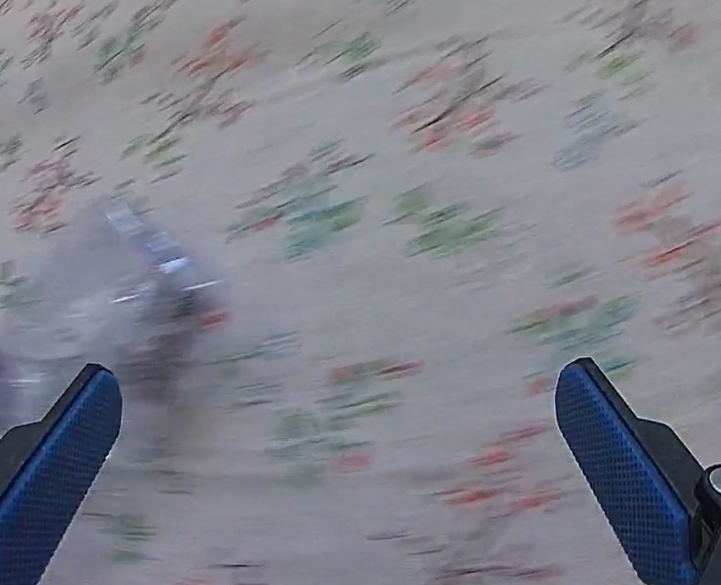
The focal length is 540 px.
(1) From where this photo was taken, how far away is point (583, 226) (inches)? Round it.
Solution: About 7 inches.
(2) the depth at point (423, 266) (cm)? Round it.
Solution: About 19 centimeters.
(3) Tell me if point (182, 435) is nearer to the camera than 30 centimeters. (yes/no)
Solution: Yes.
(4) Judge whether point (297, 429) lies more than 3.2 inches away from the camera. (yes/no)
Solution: Yes.
